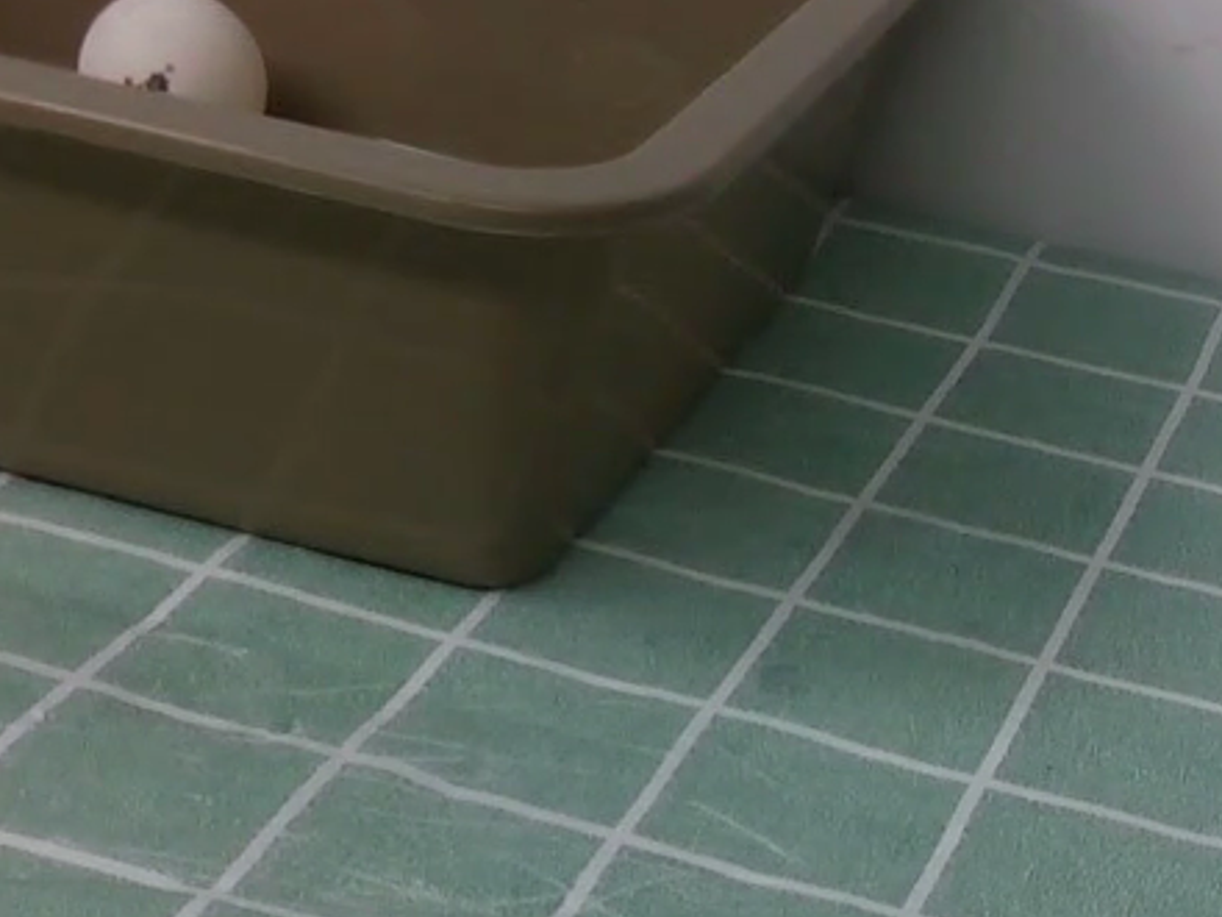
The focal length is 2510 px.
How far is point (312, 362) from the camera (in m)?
0.424
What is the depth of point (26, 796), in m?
0.395
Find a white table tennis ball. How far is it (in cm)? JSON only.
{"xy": [162, 43], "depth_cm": 56.3}
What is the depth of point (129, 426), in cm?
45.2
